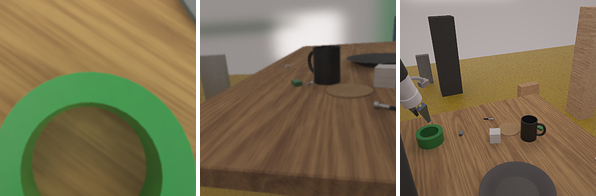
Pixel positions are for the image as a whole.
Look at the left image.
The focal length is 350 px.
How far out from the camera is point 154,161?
0.705 ft

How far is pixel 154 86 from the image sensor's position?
24.9cm

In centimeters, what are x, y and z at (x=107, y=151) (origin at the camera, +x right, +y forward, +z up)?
(0.6, 24.5, -3.6)

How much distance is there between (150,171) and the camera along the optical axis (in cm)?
22.9

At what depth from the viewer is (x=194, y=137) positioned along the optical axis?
0.248m

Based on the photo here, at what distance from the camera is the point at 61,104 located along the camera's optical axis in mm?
197

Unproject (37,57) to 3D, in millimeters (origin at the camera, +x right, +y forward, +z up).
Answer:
(-43, 247, 28)

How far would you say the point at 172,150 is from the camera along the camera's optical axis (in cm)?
19.8

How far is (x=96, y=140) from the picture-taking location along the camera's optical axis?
0.803ft

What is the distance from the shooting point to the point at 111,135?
24.5 cm

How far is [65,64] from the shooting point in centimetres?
24.8

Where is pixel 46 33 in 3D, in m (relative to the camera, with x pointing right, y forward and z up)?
(-0.037, 0.249, 0.047)
